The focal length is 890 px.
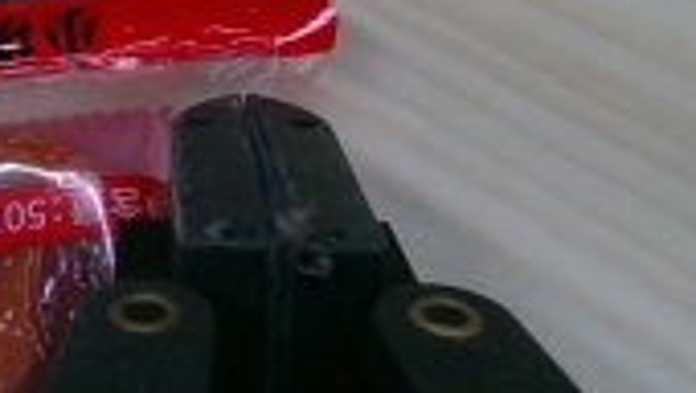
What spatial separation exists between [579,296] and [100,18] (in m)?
0.076

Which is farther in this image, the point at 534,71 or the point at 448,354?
the point at 534,71

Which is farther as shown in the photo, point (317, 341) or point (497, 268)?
point (497, 268)

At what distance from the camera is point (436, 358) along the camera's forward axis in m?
0.070

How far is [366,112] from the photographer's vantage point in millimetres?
135

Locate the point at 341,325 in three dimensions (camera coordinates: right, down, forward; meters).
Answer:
(-0.001, 0.011, 0.078)

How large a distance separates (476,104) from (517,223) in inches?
0.74

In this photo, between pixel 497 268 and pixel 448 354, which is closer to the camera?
pixel 448 354

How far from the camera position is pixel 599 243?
136mm

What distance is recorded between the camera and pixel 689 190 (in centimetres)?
14.1

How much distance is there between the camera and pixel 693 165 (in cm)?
14.3

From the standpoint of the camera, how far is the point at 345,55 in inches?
5.43

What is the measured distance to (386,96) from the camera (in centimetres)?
13.7

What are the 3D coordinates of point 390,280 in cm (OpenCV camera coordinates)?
(0.3, 0.7, 8.1)

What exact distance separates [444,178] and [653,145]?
0.105ft

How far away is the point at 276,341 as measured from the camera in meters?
0.078

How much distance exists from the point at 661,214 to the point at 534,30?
0.107 ft

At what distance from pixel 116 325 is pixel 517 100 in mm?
87

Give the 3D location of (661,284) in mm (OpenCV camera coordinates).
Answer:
(42, 11, 136)

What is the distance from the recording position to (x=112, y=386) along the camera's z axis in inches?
2.44

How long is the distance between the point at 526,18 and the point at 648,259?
0.040 metres
